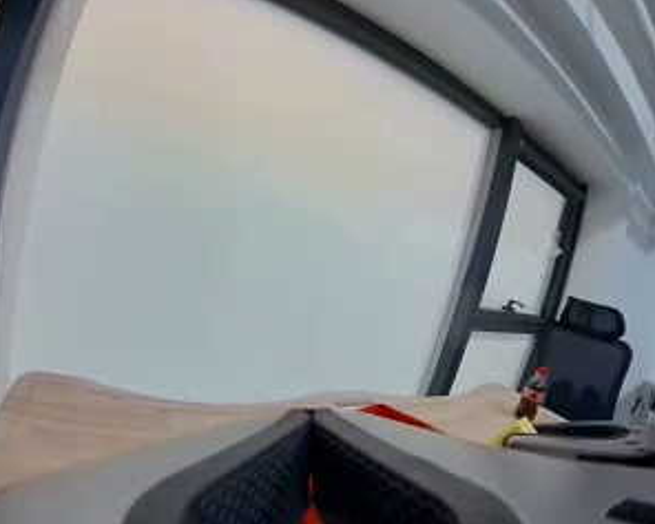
I'm wondering how far the spot at x=545, y=304 is from the spot at x=344, y=60. Use inches. Roughly is fine. Number only. Answer: 70
Which is at less depth: the spot at x=131, y=60 or the spot at x=417, y=385? Answer: spot at x=131, y=60
Depth of the spot at x=545, y=304 minus depth of the spot at x=459, y=273? Use inches. Roughly is fine. Number only. Answer: 18
Of the spot at x=195, y=87 and the spot at x=273, y=368, which is a longer way from the camera? Answer: spot at x=273, y=368
Depth to the spot at x=344, y=60, please. Use inches. Roughly is fine. Number only. Answer: 37
Taking depth into account, what's the distance between the spot at x=131, y=60 and the spot at x=195, y=87? Use inches. Roughly is fine. Number only. Answer: 7
